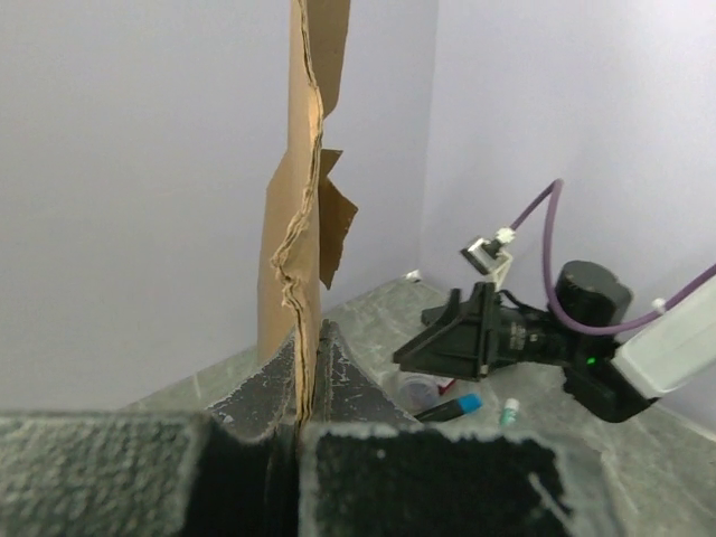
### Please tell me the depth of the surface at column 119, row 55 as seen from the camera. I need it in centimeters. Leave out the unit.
53.8

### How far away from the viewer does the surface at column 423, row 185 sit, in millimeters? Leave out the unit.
988

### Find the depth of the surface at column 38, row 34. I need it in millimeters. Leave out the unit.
481

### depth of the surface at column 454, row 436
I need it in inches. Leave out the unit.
1.3

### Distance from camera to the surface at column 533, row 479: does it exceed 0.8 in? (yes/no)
yes

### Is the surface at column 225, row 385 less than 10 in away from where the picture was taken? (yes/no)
no

